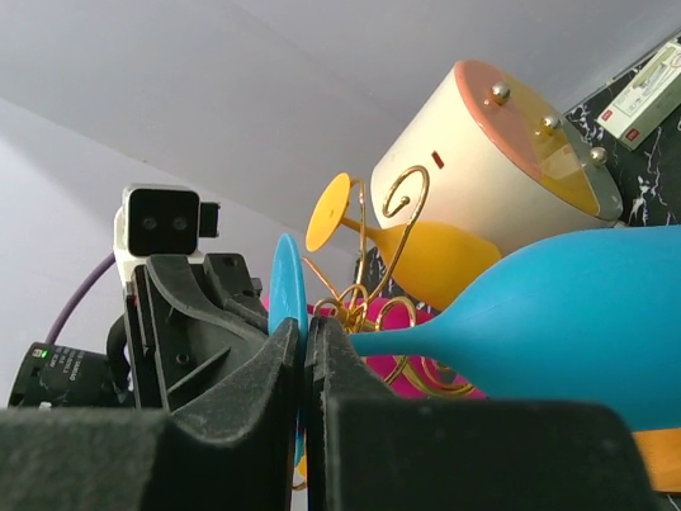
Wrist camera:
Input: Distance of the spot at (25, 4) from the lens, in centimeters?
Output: 75.4 cm.
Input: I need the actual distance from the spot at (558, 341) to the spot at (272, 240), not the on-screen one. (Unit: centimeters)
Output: 97.7 cm.
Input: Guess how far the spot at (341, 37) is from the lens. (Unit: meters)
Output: 0.736 m.
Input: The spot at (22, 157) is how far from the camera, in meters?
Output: 0.890 m.
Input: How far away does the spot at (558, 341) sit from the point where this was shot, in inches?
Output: 6.3 in.
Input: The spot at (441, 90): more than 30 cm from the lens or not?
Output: Yep.
